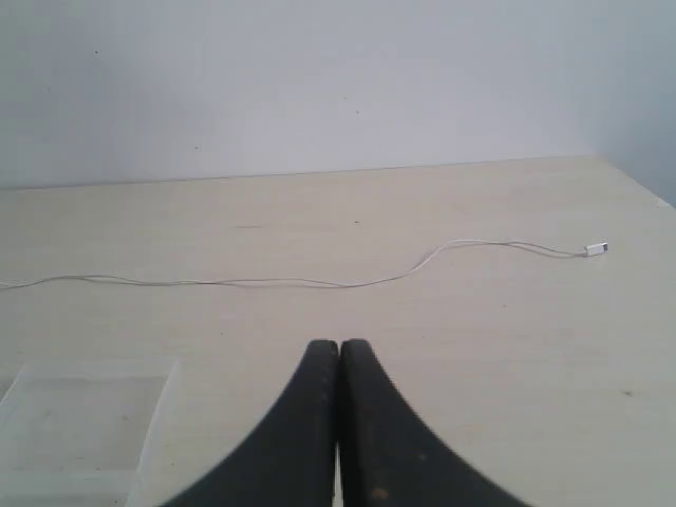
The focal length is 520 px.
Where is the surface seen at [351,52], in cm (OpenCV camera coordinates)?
(1.7, -21.3, 61.3)

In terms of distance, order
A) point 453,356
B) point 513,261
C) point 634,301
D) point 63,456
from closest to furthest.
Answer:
point 63,456 < point 453,356 < point 634,301 < point 513,261

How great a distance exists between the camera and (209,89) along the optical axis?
63.0 centimetres

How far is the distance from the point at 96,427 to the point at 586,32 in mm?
638

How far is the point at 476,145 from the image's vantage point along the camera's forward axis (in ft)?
2.264

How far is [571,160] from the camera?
70.8 cm

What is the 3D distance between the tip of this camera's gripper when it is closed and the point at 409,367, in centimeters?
27.8

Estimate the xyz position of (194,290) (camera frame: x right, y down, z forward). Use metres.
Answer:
(-0.129, 0.052, 0.477)

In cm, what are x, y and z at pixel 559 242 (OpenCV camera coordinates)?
(22.5, 0.8, 52.9)

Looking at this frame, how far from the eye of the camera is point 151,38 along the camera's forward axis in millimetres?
596

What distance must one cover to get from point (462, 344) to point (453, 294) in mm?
65

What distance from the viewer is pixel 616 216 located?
1.881 ft

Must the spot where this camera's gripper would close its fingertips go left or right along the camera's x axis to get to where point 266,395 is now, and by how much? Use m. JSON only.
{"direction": "left", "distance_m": 0.050}

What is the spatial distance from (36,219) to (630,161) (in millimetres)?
761

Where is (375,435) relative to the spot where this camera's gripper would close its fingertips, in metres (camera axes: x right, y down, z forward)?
(0.004, -0.004, -0.042)

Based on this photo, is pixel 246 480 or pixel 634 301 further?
pixel 634 301

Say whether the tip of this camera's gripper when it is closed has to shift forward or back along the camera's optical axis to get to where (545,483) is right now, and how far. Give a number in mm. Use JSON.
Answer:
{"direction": "forward", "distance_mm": 184}

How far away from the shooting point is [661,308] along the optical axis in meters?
0.435

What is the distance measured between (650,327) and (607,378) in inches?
3.03

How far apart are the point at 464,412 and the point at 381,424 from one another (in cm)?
29.1

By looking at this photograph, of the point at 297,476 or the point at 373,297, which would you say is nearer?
the point at 297,476

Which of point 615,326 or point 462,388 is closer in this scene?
point 462,388

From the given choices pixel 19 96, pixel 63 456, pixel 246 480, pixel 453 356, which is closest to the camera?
pixel 246 480

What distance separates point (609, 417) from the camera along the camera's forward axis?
342 mm

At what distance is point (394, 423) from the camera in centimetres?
8.2

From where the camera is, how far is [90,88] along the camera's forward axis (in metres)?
0.623

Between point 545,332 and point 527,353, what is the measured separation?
3.1 centimetres
